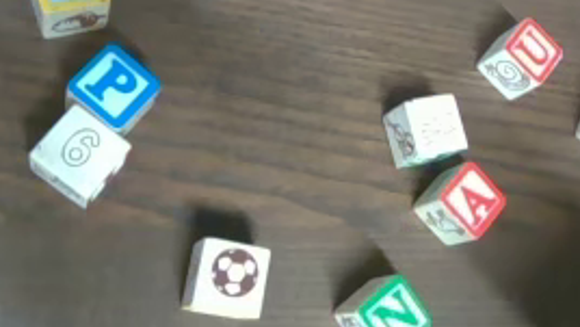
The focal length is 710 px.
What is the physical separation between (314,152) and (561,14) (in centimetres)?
20.0

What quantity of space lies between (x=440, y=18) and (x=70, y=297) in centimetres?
25.3

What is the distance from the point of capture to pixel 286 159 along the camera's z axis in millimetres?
361

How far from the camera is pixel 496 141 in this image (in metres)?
0.402

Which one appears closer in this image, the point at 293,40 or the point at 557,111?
the point at 293,40

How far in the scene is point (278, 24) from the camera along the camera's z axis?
1.236ft

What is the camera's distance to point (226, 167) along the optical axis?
35.0 cm

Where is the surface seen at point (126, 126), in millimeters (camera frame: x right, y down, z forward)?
(-70, -16, 310)

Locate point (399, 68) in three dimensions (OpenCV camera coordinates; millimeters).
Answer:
(62, -54, 394)

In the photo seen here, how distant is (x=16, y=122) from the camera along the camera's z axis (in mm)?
325

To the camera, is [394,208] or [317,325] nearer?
[317,325]

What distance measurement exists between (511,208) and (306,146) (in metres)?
0.126

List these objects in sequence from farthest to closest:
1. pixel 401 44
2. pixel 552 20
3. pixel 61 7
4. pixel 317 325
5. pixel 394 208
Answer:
pixel 552 20, pixel 401 44, pixel 394 208, pixel 317 325, pixel 61 7

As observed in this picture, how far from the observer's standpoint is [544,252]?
0.395 metres

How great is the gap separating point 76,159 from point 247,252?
82 millimetres

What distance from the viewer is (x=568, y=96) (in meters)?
0.427

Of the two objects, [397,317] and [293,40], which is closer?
[397,317]

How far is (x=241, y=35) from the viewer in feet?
1.210

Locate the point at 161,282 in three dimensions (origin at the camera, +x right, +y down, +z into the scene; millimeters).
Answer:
(-58, 54, 328)

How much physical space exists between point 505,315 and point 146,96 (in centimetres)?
22.2

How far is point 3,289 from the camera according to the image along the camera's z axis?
308 millimetres

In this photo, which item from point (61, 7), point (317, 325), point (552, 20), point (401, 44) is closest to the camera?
point (61, 7)

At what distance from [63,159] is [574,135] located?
29.5cm
